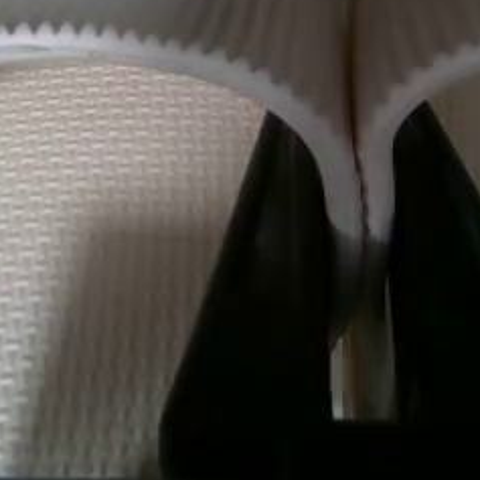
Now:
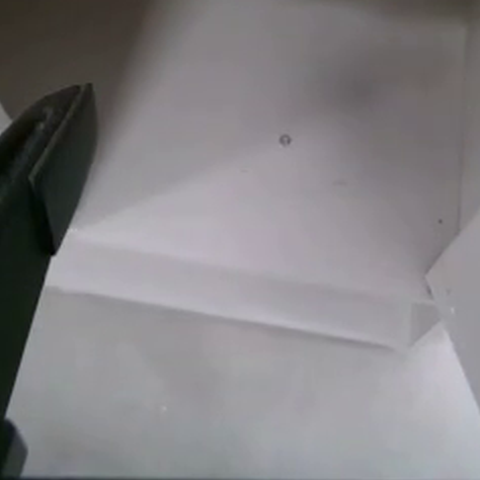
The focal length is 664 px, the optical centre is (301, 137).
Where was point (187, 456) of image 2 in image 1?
out of view
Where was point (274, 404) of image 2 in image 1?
out of view
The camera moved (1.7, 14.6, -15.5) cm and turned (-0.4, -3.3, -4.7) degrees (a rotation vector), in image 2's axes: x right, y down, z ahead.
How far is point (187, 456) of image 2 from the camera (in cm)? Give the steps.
Match in image 1: out of view, so can't triangulate
Depth by eye ~ 53.5 cm
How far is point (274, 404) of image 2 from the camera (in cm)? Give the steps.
Match in image 1: out of view, so can't triangulate
Depth by eye ~ 55.1 cm
